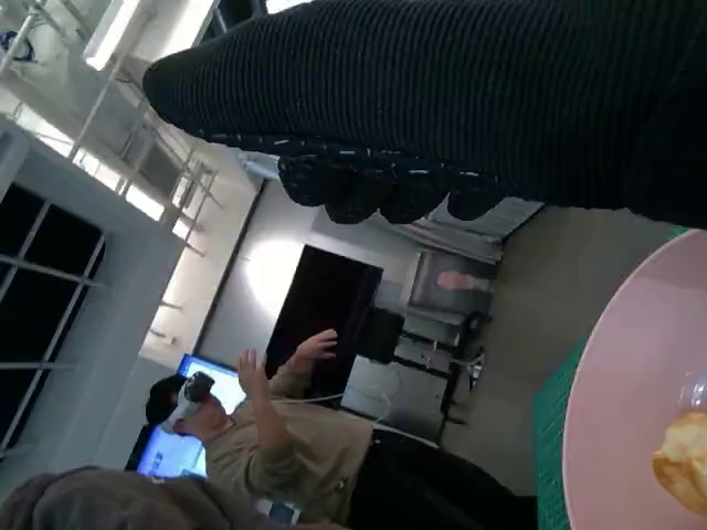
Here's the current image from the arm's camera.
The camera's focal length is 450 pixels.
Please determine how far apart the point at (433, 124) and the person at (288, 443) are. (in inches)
Roughly 46.3 in in a straight line.
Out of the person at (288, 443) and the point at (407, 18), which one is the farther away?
The farther one is the person at (288, 443).
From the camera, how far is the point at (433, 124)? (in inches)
It's about 2.6 in away.
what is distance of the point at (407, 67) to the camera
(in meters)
It's about 0.065 m away.
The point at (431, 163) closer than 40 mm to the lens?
nope
